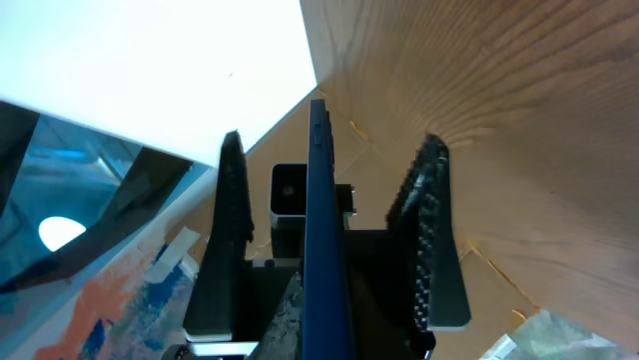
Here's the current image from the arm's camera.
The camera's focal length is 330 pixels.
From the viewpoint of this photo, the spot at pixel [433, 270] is 12.7 cm away.
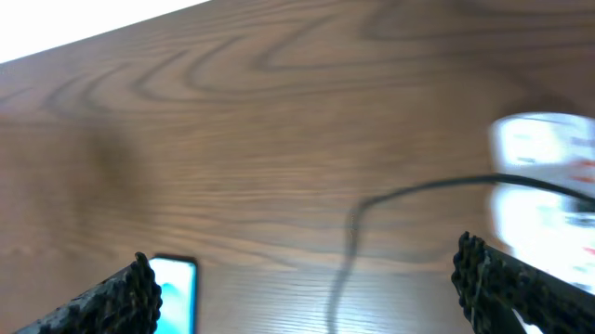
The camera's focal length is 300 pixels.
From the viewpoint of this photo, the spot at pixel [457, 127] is 29.3 cm away.
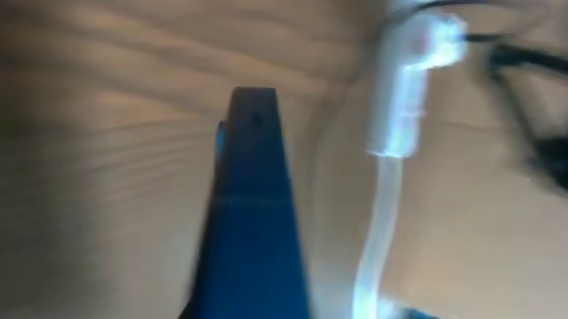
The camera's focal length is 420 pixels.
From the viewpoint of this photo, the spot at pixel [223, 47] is 21.4 cm away.
